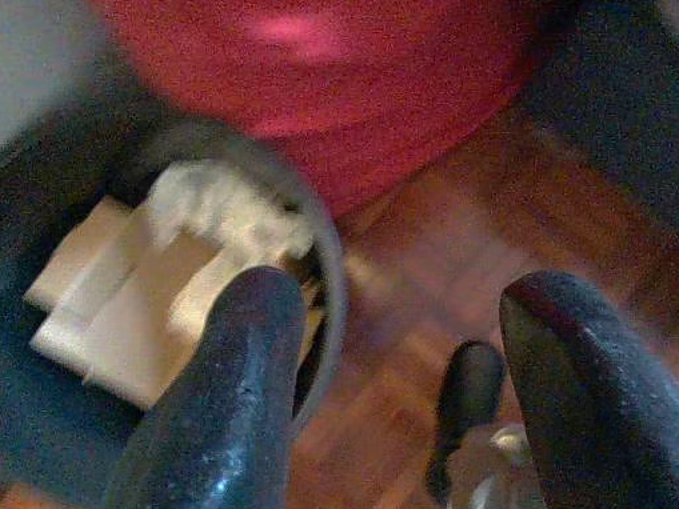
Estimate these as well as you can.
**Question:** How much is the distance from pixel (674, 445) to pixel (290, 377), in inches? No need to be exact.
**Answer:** around 2 in

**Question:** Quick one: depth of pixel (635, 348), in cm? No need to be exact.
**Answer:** around 7 cm

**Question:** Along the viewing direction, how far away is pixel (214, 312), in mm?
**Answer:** around 86 mm

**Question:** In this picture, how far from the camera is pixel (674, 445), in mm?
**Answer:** around 57 mm

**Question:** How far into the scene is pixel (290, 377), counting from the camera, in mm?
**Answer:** around 82 mm

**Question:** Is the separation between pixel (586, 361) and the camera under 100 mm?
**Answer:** yes

